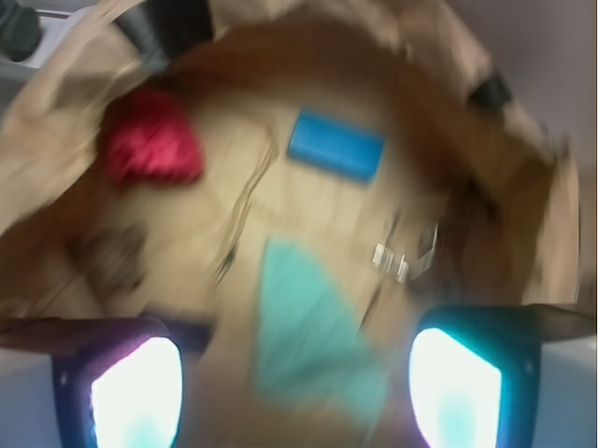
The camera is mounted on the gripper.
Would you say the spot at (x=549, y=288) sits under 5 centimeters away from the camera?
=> no
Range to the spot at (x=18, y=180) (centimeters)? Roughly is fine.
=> It's about 10 centimeters away.
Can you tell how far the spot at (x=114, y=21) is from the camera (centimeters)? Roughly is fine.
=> 11 centimeters.
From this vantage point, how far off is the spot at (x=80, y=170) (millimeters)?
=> Depth: 112 millimeters.
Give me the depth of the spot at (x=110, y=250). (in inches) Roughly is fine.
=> The camera is 8 inches from the spot at (x=110, y=250).
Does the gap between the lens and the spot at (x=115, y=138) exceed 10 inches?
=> no
